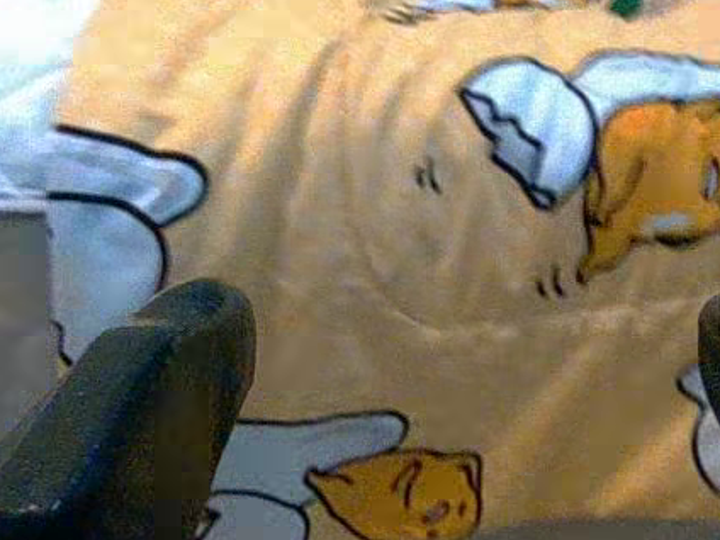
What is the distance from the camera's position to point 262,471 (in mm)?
552

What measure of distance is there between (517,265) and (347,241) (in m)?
0.13

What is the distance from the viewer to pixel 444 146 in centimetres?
47.8

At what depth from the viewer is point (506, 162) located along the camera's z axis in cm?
48.4

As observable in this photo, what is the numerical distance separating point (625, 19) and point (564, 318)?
28.2cm

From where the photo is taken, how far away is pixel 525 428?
565mm

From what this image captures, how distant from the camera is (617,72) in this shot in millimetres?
514

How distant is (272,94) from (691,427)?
0.45 meters

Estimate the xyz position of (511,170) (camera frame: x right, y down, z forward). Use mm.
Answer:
(110, -72, 485)

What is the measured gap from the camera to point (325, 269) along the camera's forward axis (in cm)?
48.4

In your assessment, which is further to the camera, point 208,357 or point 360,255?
point 360,255

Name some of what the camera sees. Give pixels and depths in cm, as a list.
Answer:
- green cap (625, 2): 60.5 cm

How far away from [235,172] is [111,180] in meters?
0.08

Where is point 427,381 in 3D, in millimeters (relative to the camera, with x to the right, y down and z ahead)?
(53, 86, 536)

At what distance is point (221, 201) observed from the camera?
0.46 m

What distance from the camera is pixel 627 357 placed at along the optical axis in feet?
1.80

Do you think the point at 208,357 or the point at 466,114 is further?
the point at 466,114

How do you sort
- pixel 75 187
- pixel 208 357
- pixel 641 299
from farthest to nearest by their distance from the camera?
1. pixel 641 299
2. pixel 75 187
3. pixel 208 357
